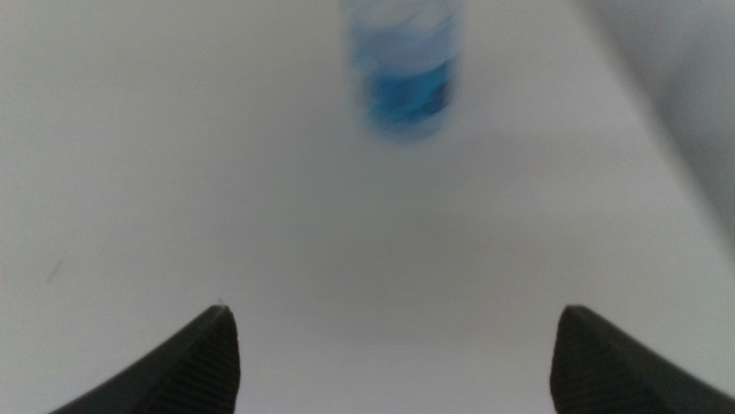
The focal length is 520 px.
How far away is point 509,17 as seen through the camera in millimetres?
439

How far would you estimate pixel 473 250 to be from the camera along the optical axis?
29.8 centimetres

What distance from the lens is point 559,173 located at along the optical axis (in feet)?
1.097

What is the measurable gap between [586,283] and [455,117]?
0.141m

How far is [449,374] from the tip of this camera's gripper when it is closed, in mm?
149

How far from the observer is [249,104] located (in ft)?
1.200

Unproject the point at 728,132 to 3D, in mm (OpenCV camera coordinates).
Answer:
(362, -73, 523)

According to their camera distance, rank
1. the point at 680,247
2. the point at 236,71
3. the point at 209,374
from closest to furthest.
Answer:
the point at 209,374
the point at 680,247
the point at 236,71

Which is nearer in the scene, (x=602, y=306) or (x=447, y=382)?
(x=447, y=382)

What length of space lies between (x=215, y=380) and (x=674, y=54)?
63.9cm

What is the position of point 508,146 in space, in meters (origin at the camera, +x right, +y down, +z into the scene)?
(0.094, -0.040, 0.347)

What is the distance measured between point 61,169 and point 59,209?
0.107ft

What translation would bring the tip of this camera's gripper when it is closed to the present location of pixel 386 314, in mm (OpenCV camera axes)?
(3, 25, 154)

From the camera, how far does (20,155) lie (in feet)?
1.085

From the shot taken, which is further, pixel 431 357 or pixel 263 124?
pixel 263 124

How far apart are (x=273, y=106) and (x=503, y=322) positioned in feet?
0.691

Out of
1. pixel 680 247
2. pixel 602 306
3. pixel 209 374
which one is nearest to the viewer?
pixel 209 374

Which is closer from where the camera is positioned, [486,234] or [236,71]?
[486,234]

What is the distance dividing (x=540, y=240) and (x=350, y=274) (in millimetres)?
112

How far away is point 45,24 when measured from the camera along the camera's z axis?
0.417 m

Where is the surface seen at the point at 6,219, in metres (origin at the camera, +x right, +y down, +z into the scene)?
(-0.208, 0.008, 0.301)

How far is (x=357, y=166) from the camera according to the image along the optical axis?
334 millimetres

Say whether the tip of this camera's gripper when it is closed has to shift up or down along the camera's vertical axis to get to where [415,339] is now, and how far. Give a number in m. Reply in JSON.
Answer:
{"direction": "down", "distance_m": 0.036}

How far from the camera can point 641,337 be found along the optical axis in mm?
270

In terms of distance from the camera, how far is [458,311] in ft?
0.902

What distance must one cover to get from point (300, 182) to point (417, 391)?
144mm

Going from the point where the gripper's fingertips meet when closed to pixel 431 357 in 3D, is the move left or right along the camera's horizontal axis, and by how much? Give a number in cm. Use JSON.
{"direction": "right", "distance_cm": 2.5}
